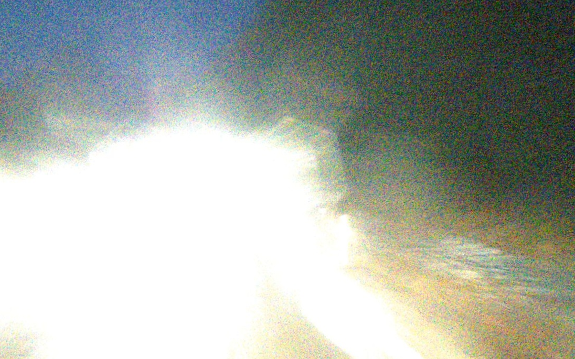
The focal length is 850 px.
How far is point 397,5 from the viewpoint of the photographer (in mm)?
23616

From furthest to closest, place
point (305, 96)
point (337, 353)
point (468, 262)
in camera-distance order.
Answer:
point (305, 96), point (468, 262), point (337, 353)

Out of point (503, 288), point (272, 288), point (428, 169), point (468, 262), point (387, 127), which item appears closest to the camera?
point (503, 288)

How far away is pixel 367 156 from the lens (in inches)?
1488

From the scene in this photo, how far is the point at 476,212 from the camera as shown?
22.3 metres

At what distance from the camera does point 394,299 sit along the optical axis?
1155 centimetres

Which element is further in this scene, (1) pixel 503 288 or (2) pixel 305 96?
(2) pixel 305 96

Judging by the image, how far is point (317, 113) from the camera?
187ft

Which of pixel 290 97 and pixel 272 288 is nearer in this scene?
pixel 272 288

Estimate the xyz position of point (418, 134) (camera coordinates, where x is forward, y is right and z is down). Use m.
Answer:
(32.30, 4.91, -1.59)

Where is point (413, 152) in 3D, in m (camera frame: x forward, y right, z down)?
(32.31, 4.73, -0.95)

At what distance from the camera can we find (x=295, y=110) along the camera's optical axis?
2125 inches

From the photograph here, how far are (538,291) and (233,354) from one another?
512 cm

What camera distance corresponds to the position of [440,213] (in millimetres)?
23481

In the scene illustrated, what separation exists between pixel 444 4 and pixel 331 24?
8743 mm

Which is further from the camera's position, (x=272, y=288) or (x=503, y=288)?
(x=272, y=288)

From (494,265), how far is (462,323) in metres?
5.04

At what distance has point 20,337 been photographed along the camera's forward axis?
8.88m

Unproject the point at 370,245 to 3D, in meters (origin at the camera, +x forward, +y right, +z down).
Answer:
(21.69, 2.08, 1.59)

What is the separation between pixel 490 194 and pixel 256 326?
1242 centimetres

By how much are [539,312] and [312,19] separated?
28.4 m

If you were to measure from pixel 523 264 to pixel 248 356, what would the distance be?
27.8 ft

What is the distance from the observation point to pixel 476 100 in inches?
959
